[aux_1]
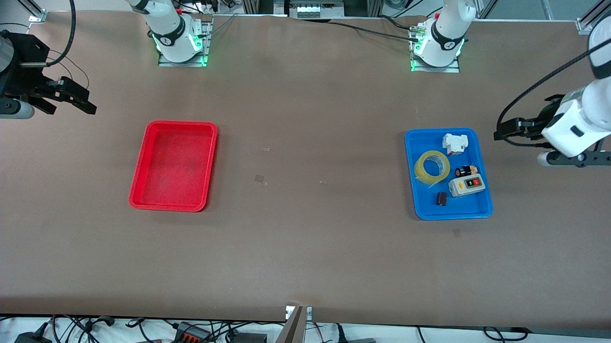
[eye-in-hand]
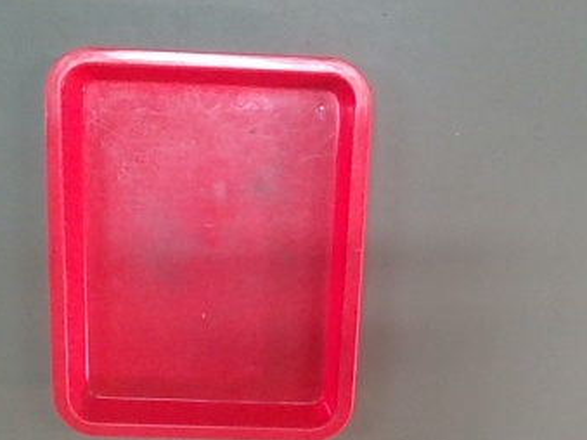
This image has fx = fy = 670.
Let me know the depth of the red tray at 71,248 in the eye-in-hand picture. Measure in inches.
The camera depth at the red tray at 71,248 in the eye-in-hand picture is 22.4 inches.
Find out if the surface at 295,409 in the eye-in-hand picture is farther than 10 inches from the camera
yes
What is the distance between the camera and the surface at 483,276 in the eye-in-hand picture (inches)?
Relative to the camera, the surface at 483,276 in the eye-in-hand picture sits at a depth of 23.7 inches.
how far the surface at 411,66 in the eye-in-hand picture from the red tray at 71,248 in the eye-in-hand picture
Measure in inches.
The surface at 411,66 in the eye-in-hand picture and the red tray at 71,248 in the eye-in-hand picture are 12.9 inches apart.
